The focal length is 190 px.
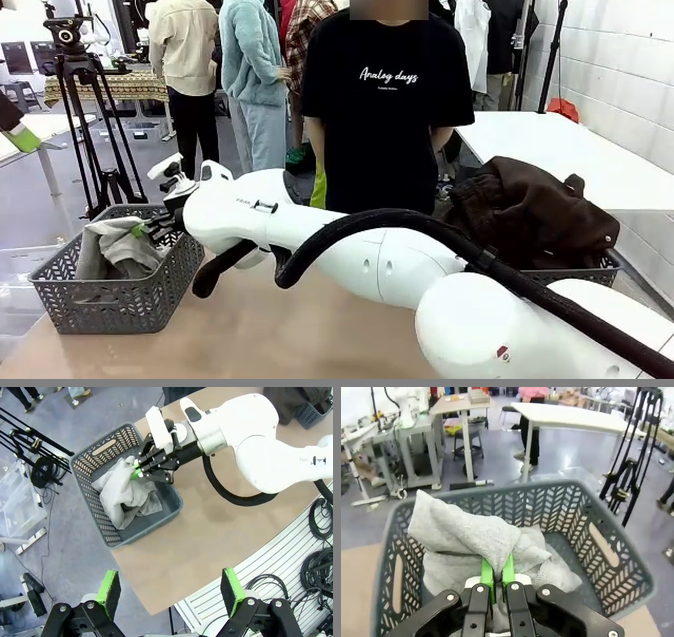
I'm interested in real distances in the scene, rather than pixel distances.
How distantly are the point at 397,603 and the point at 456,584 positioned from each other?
0.700 feet

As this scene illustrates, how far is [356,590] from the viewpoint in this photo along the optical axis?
0.257 meters

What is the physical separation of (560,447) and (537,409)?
70.58 inches

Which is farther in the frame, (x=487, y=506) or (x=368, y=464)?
(x=368, y=464)

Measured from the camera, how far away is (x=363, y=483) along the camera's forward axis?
2.016 meters

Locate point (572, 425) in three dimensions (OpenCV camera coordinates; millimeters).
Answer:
(444, -623, 1135)

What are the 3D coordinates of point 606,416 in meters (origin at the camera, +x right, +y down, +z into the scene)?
(0.956, -0.964, 1.473)

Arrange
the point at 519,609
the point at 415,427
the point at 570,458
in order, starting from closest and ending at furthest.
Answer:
the point at 519,609
the point at 415,427
the point at 570,458

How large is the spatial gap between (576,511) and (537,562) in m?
0.202

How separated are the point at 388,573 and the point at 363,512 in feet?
6.600

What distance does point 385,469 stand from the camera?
1.651 meters

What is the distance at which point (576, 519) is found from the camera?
321 millimetres

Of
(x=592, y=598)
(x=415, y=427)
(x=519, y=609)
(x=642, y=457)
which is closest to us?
(x=519, y=609)

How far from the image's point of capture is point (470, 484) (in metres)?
1.931

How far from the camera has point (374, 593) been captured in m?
0.150

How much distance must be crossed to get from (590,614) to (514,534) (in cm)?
7.9

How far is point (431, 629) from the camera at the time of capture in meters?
0.078

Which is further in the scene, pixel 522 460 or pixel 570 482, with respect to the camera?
pixel 522 460

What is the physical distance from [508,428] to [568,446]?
49.87 inches

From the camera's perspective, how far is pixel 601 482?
2195 millimetres

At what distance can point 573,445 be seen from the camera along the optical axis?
3.064 meters

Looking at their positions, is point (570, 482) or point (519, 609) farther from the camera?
point (570, 482)

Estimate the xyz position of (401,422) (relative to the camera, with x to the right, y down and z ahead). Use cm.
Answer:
(-95.6, -85.4, 137.0)
